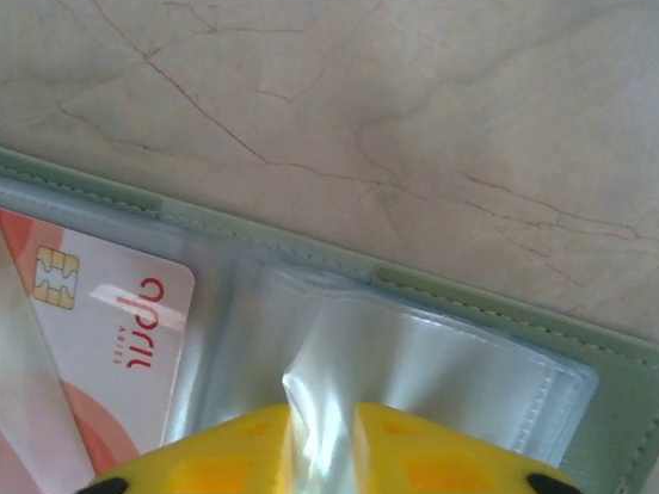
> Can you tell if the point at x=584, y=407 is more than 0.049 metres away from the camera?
Yes.
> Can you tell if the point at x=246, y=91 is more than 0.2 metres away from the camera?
No.
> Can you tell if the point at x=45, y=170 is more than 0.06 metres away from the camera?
Yes.
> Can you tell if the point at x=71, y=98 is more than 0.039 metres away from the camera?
Yes.
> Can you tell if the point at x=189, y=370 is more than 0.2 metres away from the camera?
No.
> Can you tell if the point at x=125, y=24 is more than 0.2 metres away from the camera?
No.
